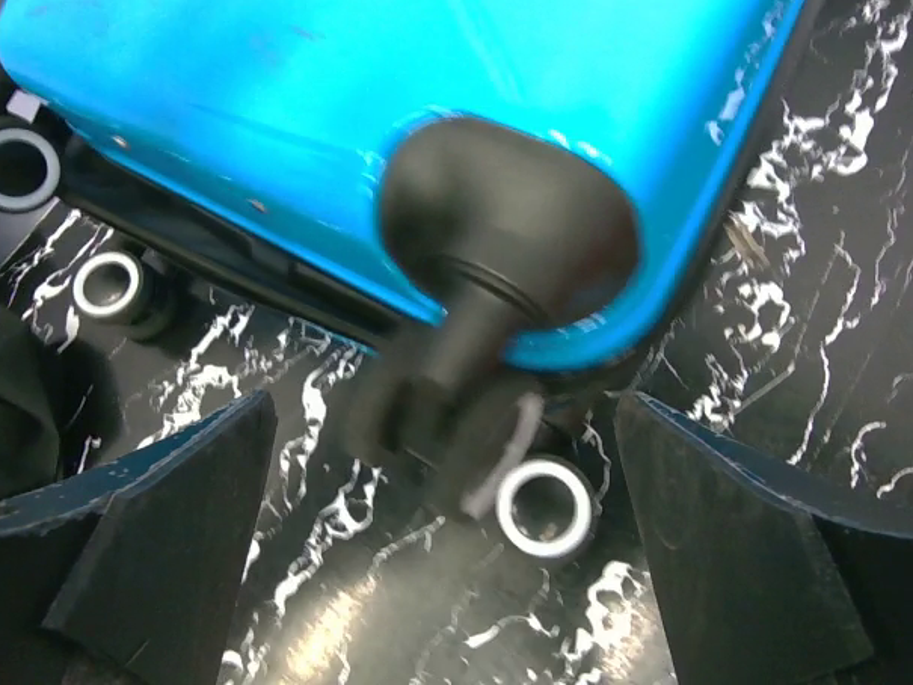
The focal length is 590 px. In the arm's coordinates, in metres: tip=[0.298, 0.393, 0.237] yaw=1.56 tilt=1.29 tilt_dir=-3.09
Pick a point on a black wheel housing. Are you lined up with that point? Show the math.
Black wheel housing: pixel (506, 233)
Going straight down, the gripper lands at: (474, 443)
Gap right in the picture ≈ 0.017 m
Gap up in the picture ≈ 0.053 m
Picture right, in the arm's axes = (cos(yaw), sin(yaw)) = (cos(1.56), sin(1.56)) = (0.011, 1.000)
Picture up, in the arm's axes = (-sin(yaw), cos(yaw)) = (-1.000, 0.011)
Move = gap right × picture right + gap up × picture up = 0.017 × (0.011, 1.000) + 0.053 × (-1.000, 0.011) = (-0.053, 0.018) m
Goal = tip + move = (0.298, 0.393) + (-0.053, 0.018) = (0.245, 0.411) m
Distance to move = √((-0.053)² + 0.018²) = 0.056 m
Lined up (within 0.02 m)? 0.056 ≥ 0.02, so no
